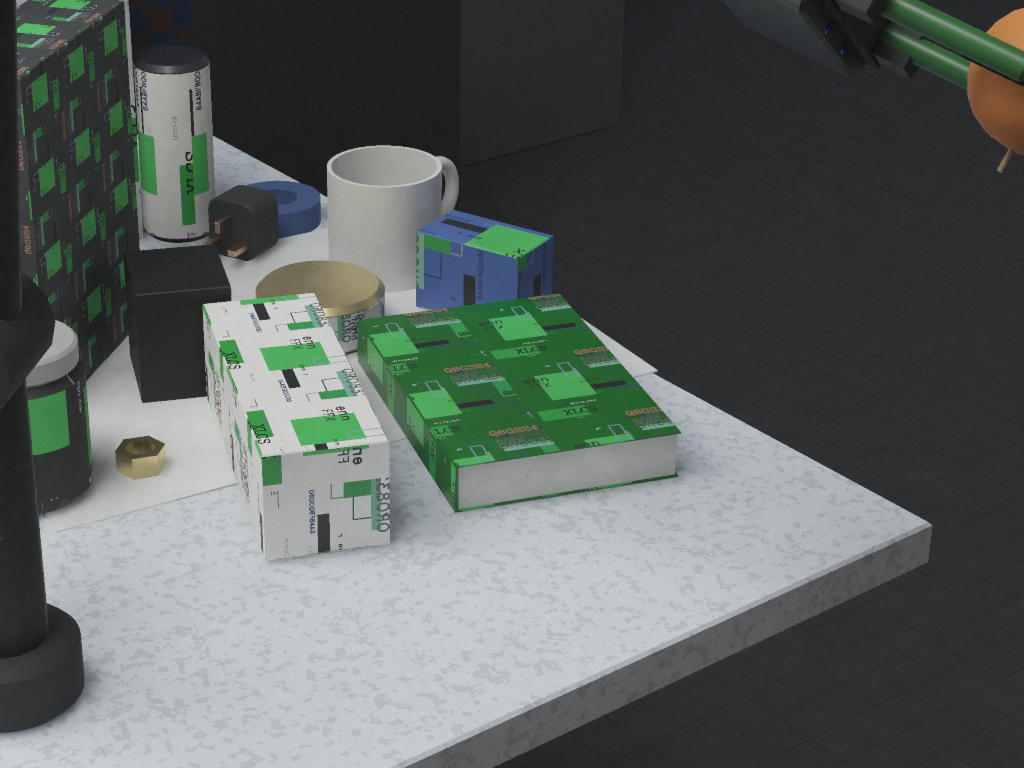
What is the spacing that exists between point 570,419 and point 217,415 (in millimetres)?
216

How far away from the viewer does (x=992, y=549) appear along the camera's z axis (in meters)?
2.631

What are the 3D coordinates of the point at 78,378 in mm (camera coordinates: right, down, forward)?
(-241, -3, 1206)

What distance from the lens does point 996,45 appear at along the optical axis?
82.2 centimetres

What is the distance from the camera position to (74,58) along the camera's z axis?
4.231 ft

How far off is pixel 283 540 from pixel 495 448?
0.454 ft

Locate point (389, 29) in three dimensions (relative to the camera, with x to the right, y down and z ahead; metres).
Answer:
(-0.156, -0.450, 2.753)

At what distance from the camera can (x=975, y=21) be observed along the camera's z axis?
4526 mm

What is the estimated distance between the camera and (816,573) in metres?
1.186

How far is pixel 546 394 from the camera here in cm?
130.1

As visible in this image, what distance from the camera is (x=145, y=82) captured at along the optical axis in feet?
4.976

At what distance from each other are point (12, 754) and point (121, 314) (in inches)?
17.50

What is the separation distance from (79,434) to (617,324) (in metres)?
2.004

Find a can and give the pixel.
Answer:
[175,142]

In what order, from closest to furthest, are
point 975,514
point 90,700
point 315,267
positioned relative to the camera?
1. point 90,700
2. point 315,267
3. point 975,514

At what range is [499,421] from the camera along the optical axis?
1.269 m

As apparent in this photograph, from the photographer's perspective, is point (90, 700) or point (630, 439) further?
point (630, 439)

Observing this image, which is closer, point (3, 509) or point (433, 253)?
point (3, 509)

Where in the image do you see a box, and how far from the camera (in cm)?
(296,427), 118.2 cm
